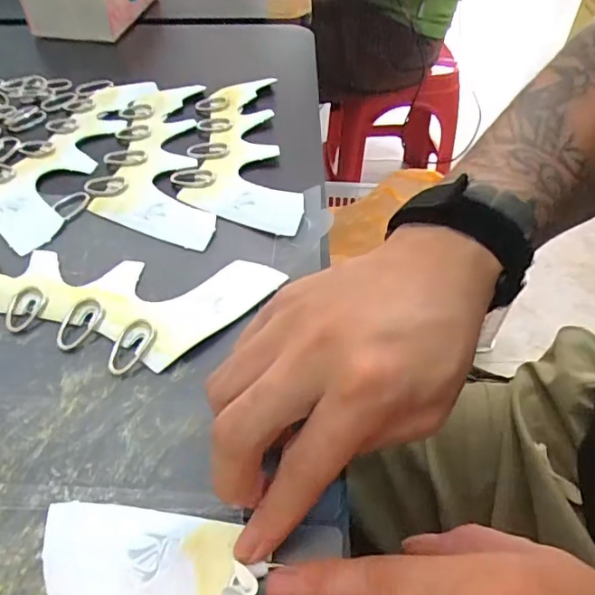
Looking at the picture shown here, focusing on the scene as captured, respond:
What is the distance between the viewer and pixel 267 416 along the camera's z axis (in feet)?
0.627

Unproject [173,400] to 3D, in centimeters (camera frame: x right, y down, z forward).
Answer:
(-6.4, 5.3, 26.5)

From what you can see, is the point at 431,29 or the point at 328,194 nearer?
the point at 431,29

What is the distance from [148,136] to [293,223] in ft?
0.538

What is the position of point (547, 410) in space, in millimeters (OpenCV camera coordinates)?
(193, 88, 399)

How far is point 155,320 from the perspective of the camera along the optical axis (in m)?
0.292

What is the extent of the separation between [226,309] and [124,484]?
0.107m

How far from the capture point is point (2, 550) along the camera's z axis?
0.713 ft

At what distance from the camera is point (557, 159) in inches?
10.56

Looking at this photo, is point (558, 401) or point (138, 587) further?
point (558, 401)

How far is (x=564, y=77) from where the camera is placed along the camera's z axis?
0.298 meters

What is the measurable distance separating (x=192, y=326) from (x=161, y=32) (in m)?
0.454

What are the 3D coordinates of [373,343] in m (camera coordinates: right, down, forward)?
(0.029, 0.017, 0.196)

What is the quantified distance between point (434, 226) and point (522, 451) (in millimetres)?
244

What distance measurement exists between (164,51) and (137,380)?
0.489 m

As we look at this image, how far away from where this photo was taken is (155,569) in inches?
8.16

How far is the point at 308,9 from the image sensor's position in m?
0.648

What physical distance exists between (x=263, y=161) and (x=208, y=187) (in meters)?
0.051

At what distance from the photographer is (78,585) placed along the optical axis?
20.2 cm

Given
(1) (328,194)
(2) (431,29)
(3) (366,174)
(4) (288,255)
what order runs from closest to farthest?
(4) (288,255), (2) (431,29), (1) (328,194), (3) (366,174)

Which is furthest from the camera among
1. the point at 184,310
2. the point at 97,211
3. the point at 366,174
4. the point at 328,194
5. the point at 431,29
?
the point at 366,174

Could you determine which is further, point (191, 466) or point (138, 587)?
point (191, 466)

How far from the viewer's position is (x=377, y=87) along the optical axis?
1.160m
